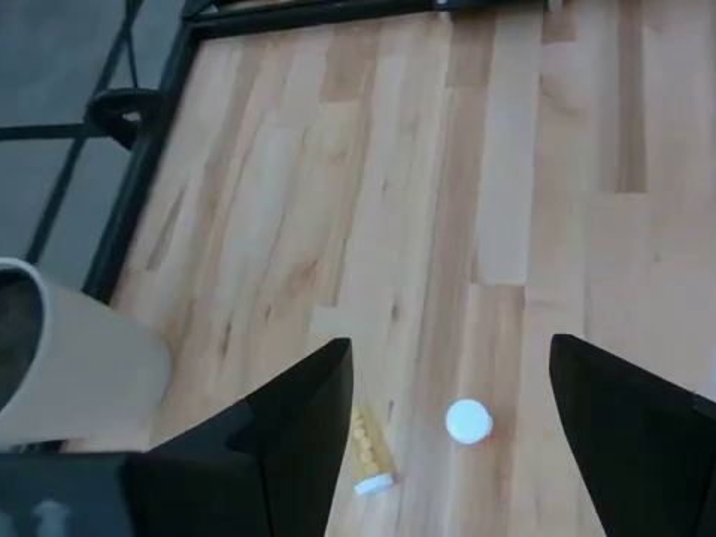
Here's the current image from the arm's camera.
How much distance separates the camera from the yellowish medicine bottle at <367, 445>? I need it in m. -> about 0.365 metres
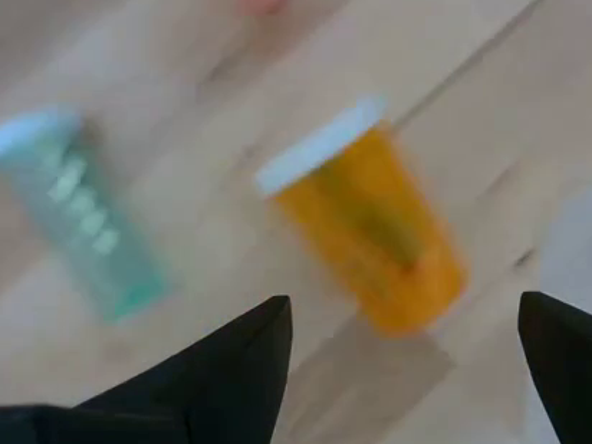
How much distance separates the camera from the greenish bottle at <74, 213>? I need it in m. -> about 0.162 metres
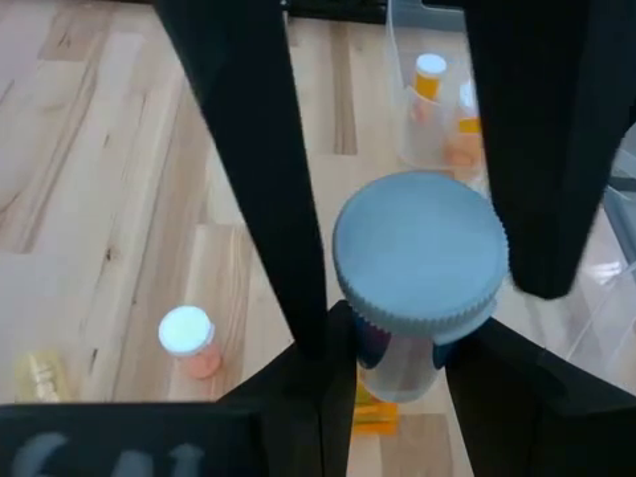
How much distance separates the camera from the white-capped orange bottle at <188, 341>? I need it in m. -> about 0.234 metres
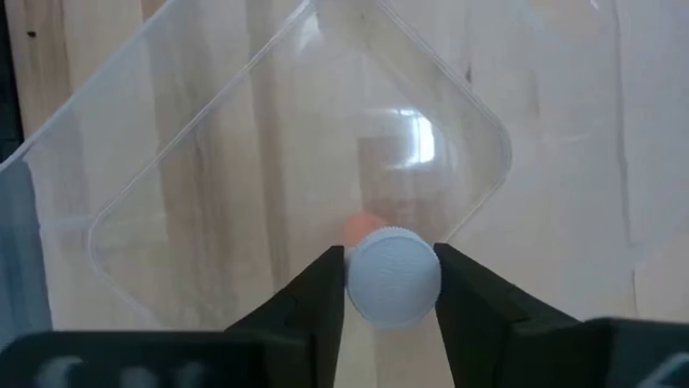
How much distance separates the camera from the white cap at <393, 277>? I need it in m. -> about 0.094 metres
